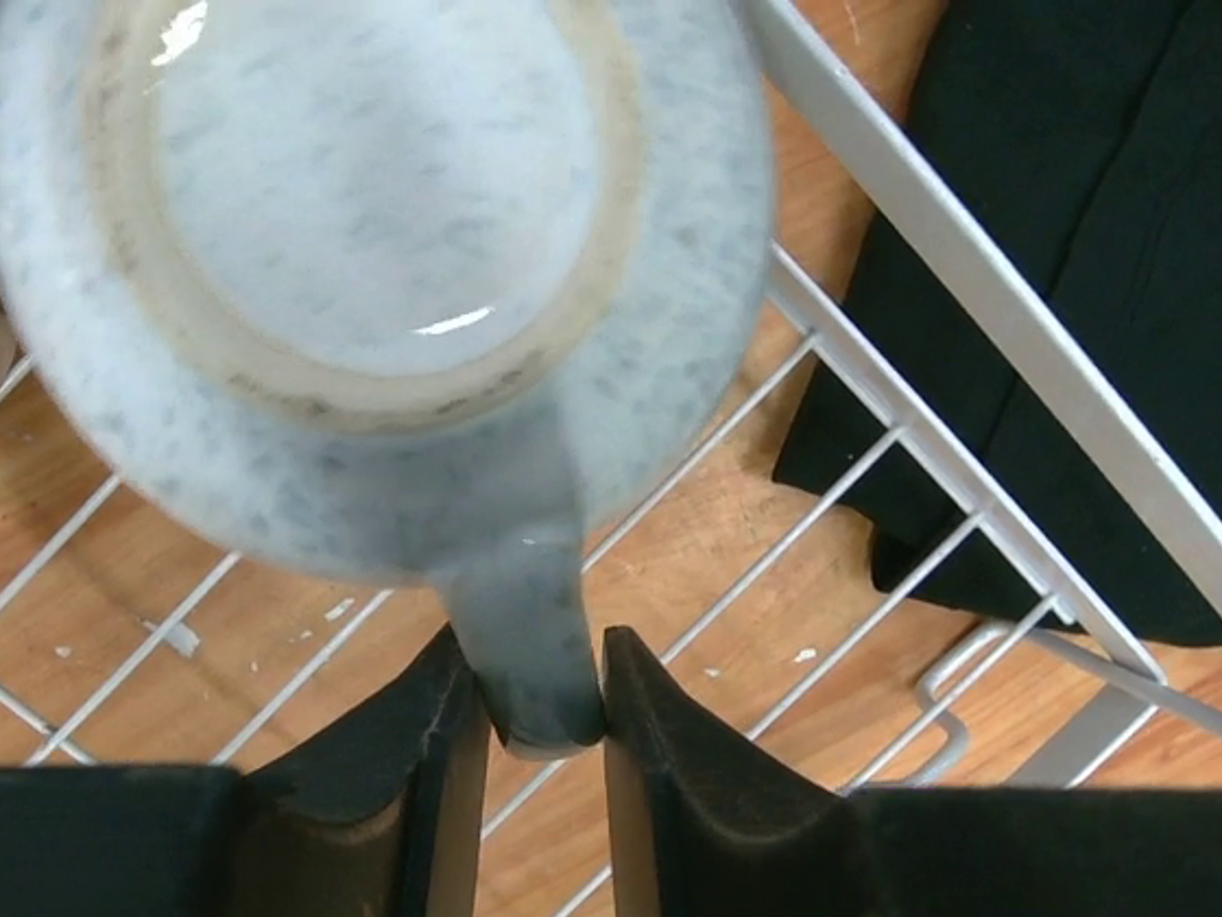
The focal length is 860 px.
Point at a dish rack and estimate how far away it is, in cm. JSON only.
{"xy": [808, 75], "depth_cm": 10.6}
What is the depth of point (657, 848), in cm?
7.1
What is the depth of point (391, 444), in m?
0.090
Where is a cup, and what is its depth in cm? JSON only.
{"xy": [387, 282], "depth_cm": 8.6}
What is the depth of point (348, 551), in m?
0.094
